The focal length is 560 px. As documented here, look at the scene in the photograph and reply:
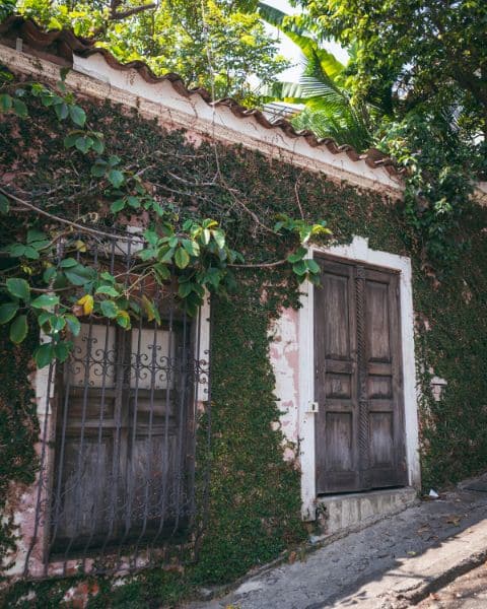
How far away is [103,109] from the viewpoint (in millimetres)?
3977

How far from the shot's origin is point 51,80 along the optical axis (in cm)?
382

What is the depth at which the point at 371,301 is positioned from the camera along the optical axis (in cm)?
533

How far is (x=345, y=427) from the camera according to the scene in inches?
193

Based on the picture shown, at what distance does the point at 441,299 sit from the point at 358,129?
3.41m

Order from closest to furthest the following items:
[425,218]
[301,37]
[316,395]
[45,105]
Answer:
[45,105] → [316,395] → [425,218] → [301,37]

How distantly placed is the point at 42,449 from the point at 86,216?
4.88ft

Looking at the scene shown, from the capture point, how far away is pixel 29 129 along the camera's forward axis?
3652mm

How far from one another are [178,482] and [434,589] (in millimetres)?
1756

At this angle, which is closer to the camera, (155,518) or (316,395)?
(155,518)

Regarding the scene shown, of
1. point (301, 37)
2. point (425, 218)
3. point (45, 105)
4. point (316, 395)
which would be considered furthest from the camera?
point (301, 37)

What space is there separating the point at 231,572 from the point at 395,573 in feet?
3.64

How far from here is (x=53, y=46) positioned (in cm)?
379

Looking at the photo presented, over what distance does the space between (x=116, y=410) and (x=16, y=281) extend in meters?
1.17

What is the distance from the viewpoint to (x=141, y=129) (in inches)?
162

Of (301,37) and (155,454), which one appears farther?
(301,37)

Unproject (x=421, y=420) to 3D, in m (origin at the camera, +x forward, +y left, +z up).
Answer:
(5.37, -1.69, -1.11)

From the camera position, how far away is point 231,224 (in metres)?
4.45

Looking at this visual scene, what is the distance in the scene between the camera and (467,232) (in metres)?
6.36

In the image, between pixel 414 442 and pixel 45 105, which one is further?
pixel 414 442

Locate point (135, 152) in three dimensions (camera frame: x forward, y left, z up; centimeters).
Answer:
(407, 78, 109)

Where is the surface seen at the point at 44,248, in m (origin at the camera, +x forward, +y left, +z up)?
(3.37, 1.19, 0.34)

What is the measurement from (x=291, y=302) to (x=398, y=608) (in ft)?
7.57
